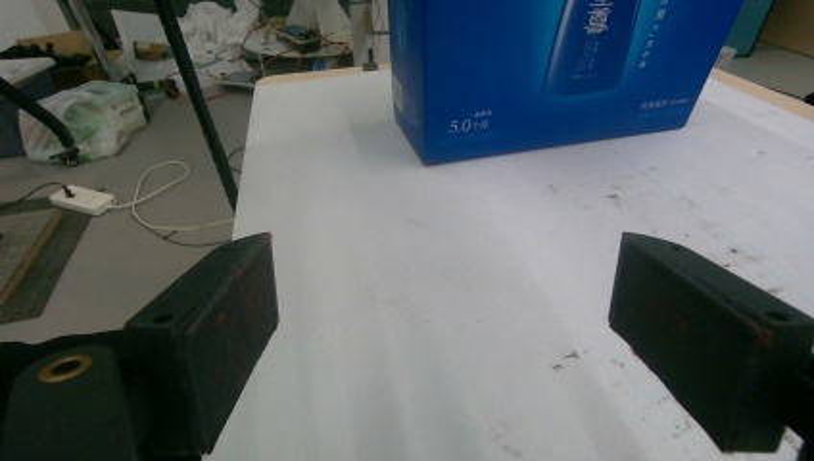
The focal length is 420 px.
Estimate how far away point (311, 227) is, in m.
0.332
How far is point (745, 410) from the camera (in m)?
0.065
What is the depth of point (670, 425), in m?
0.196
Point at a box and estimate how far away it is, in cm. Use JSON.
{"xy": [526, 73], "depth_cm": 35.6}
